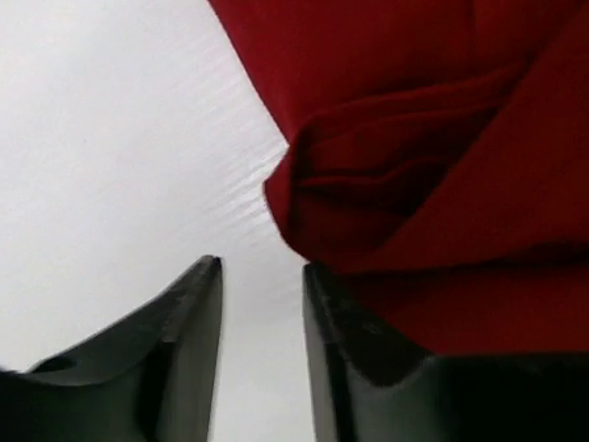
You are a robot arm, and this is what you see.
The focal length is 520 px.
Relative to the gripper, how far over to the left or right is the red cloth at (x=470, y=58)? No need to be exact.
right 6 cm

Ignoring left-right and up-down, how far ahead of the fingers along the gripper's pointing direction is the red cloth at (x=470, y=58)? No need to be exact.
about 4 cm

